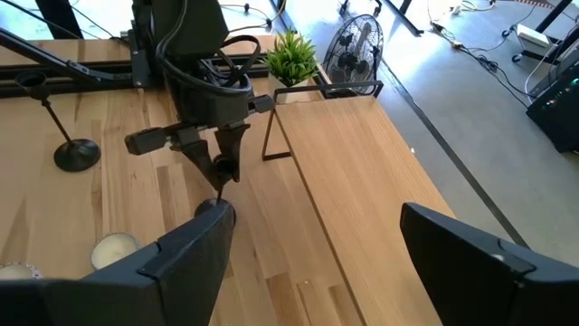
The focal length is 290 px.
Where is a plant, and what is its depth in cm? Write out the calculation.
Pixel: (290, 62)
Endpoints: (274, 49), (315, 72)
Span in the image = √((315 − 274)² + (72 − 49)²) = 47 px
Real span ≈ 9.9 cm
Distance = focal length × real span ÷ span in the image = 290 × 9.9 ÷ 47 = 61.1 cm
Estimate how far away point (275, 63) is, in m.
0.615
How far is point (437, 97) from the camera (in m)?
2.374
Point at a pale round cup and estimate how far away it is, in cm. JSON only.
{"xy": [118, 244], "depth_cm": 41.9}
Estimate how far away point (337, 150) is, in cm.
45.1
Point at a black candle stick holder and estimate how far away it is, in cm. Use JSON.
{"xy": [77, 154], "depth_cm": 50.0}
